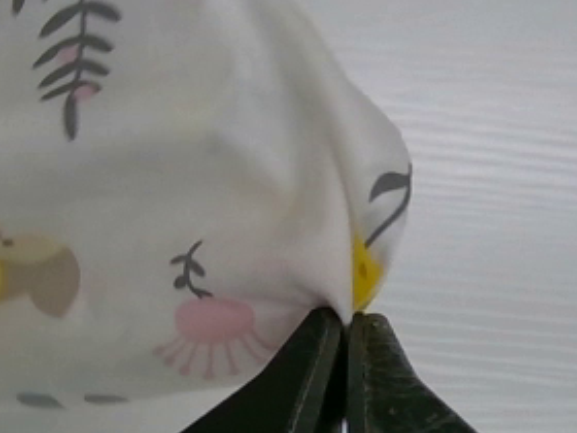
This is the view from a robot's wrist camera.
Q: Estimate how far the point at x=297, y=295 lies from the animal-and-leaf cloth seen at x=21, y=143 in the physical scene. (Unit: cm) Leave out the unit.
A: 8.7
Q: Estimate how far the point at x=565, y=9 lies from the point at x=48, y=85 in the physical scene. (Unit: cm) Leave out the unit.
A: 14.5
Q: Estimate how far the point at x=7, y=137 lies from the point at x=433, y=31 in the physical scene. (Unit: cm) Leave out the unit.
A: 11.6
